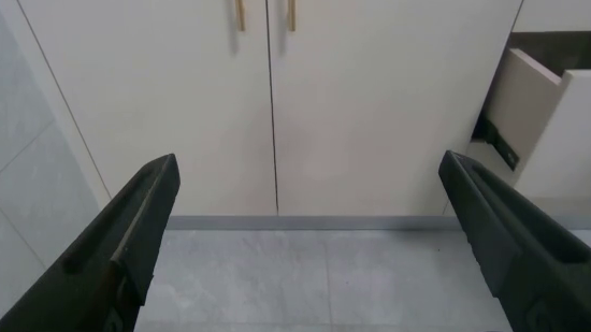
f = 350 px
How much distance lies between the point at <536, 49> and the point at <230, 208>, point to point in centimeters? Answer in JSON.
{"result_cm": 73.1}
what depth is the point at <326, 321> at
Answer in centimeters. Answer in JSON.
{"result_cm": 80.4}
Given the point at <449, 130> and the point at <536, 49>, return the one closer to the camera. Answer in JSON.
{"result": "point at <536, 49>"}
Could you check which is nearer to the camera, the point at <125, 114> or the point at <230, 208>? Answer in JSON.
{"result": "point at <125, 114>"}
